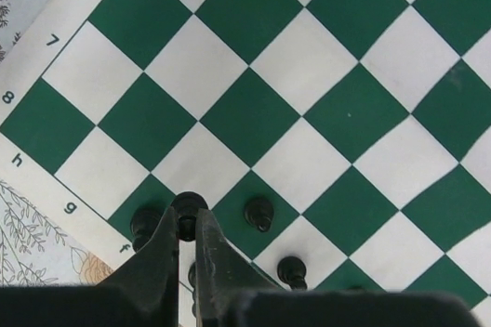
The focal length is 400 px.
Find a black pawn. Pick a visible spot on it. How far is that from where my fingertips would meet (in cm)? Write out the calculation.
Where the fingertips would meet: at (190, 216), depth ≈ 14.9 cm
Black pawn: at (258, 209), depth ≈ 20.8 cm
Ahead = object depth - fingertip depth = 20.8 - 14.9 = 5.9 cm
Right of the fingertips ≈ 3.5 cm
Down from the fingertips ≈ 0.4 cm
Distance = √(ahead² + right² + down²) = √(5.9² + 3.5² + 0.4²) = 6.9 cm
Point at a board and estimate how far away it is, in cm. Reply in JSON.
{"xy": [335, 76], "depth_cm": 19.9}
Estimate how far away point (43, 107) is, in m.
0.207
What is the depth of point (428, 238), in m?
0.216
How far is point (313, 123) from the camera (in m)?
0.204
